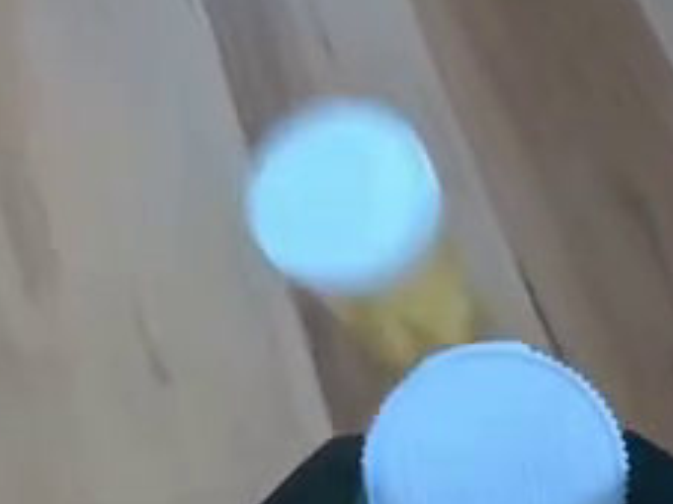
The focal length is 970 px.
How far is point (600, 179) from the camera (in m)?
0.190
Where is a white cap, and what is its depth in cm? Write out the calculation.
Pixel: (493, 461)
Endpoints: (366, 477), (624, 477)
Size in the image = 624 − 366 = 258 px
Physical size ≈ 2.5 cm
Distance = focal length × physical size ÷ size in the image = 970 × 2.5 ÷ 258 = 9.4 cm
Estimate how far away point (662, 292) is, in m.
0.180
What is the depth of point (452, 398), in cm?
9.6
